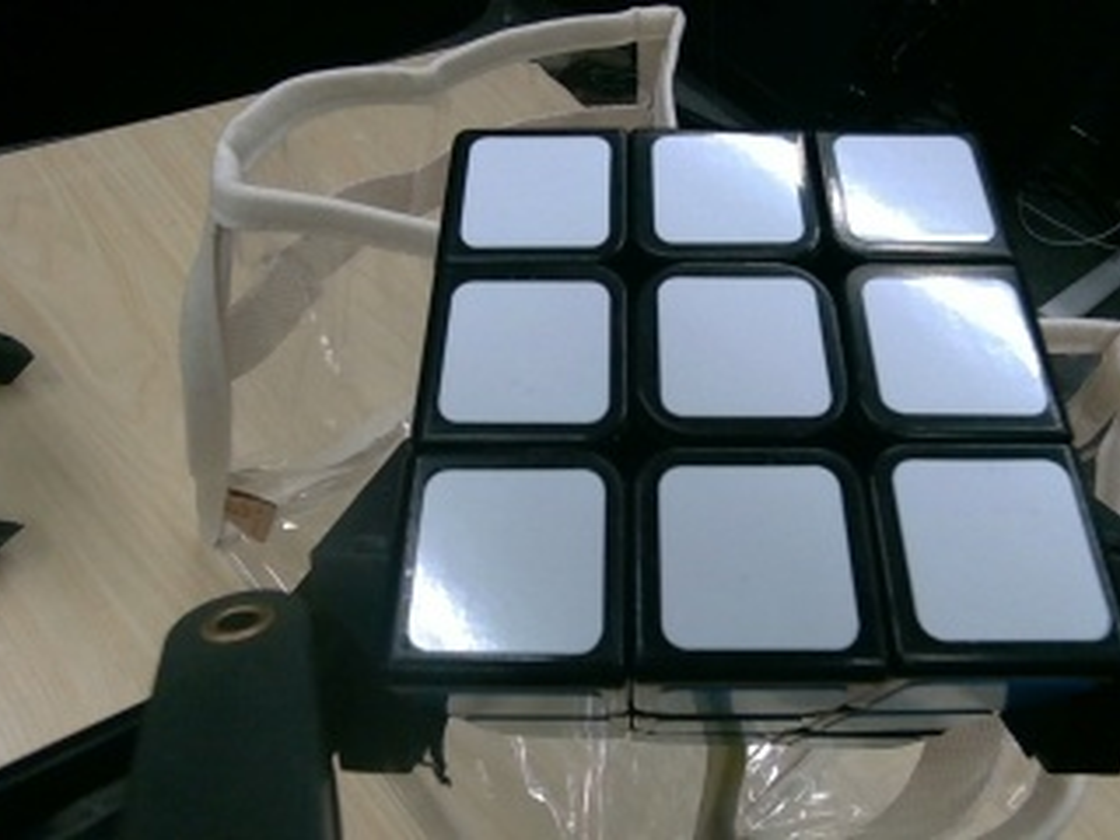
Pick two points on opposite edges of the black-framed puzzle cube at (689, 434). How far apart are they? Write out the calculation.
Real size ≈ 6.1 cm
Edges: (416, 431), (1067, 439)
Size in the image = √((1067 − 416)² + (439 − 431)²) = 651 px
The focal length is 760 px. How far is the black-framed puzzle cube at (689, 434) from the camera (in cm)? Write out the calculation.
Distance from the camera = focal length × real size / size in the image = 760 × 6.1 / 651 = 7.1 cm
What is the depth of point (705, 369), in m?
0.075
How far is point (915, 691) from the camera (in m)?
0.066
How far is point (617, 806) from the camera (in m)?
0.294
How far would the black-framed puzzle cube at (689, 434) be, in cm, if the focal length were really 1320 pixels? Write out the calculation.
Distance from the camera = focal length × real size / size in the image = 1320 × 6.1 / 651 = 12.4 cm
